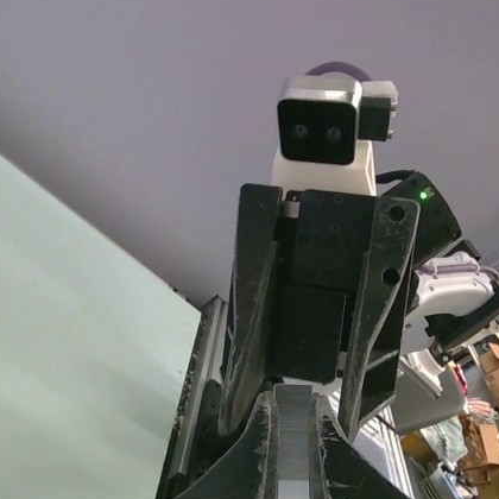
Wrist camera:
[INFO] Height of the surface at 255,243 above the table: 31.9 centimeters.
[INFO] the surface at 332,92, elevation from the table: 38.7 centimeters.
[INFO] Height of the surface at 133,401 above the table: 0.0 centimeters.
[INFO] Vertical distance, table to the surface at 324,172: 35.5 centimeters.
